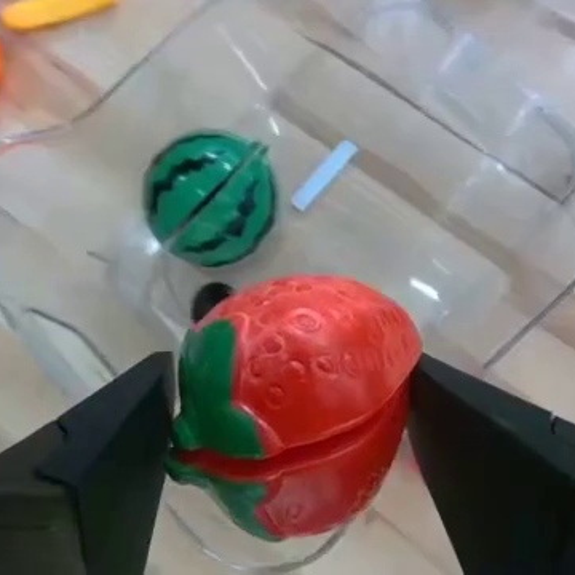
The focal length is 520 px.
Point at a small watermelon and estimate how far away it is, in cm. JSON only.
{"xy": [210, 178], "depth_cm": 21.5}
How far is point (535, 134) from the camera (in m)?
0.263
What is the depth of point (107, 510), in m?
0.065
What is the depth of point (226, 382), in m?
0.079
